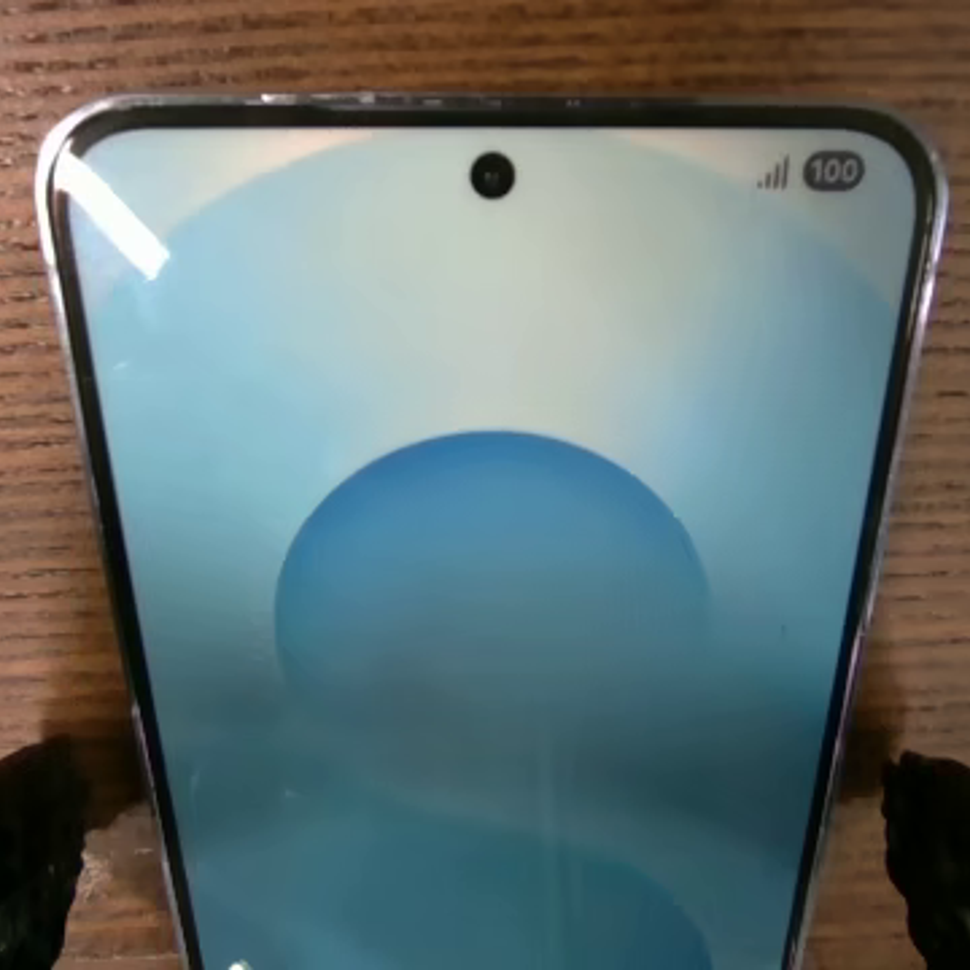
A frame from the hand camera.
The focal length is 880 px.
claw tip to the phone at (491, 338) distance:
5.1 cm
